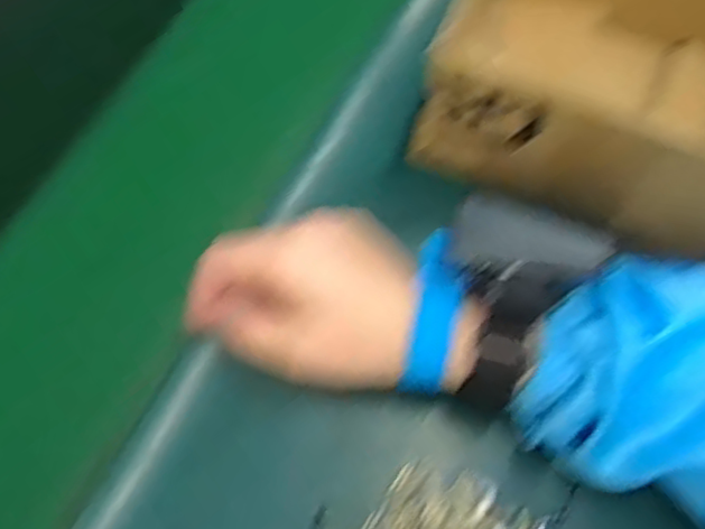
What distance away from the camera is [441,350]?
335 millimetres

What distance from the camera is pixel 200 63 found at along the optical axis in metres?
0.45

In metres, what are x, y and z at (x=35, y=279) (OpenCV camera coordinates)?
(-0.186, 0.007, 0.415)

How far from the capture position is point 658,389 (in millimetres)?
313

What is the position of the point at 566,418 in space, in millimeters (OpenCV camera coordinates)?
(93, 66, 328)

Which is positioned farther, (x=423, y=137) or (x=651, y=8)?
(x=651, y=8)

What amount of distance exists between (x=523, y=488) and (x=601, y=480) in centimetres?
4.1

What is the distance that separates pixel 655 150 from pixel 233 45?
0.875ft

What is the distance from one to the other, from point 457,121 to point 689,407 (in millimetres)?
170

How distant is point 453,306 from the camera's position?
334 mm

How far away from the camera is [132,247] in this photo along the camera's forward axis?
1.418 feet

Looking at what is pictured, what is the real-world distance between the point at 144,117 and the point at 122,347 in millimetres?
143

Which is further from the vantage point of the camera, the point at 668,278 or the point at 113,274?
the point at 113,274

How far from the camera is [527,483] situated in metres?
0.36

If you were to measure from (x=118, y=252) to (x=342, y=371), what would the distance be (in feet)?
0.57

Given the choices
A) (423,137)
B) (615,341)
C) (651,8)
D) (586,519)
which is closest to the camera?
(615,341)

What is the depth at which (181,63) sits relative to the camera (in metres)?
0.45

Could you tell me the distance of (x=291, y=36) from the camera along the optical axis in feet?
1.51

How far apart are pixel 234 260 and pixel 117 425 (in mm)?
131

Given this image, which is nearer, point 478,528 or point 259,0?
point 478,528

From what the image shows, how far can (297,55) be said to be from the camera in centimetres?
46.1

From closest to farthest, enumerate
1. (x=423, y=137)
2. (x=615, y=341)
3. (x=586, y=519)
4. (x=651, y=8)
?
(x=615, y=341)
(x=586, y=519)
(x=423, y=137)
(x=651, y=8)

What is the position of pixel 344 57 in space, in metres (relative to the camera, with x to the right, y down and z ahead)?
(-0.006, -0.139, 0.464)
